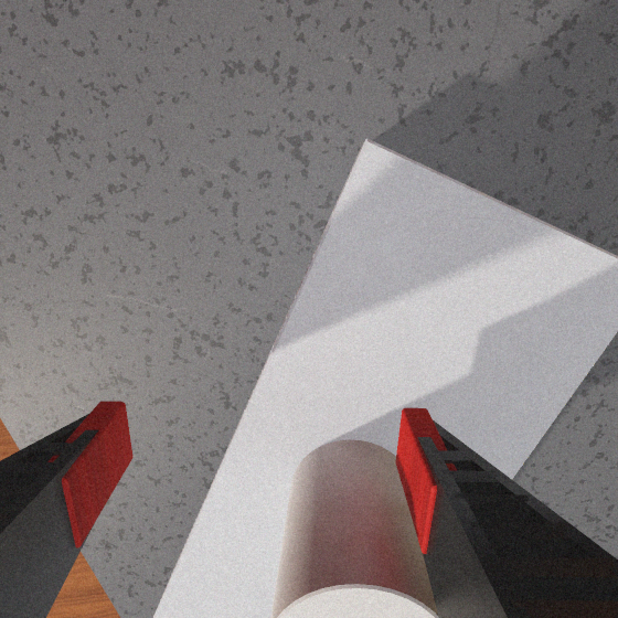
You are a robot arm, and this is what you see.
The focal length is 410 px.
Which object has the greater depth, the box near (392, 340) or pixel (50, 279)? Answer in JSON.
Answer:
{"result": "pixel (50, 279)"}
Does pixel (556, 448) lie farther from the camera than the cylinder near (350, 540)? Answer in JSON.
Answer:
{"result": true}
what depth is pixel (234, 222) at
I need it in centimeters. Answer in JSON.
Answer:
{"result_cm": 15.3}
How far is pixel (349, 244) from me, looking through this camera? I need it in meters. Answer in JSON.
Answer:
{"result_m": 0.123}
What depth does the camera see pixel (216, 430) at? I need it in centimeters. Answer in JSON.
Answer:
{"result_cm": 17.9}
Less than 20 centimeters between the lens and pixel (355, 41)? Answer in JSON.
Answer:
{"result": true}
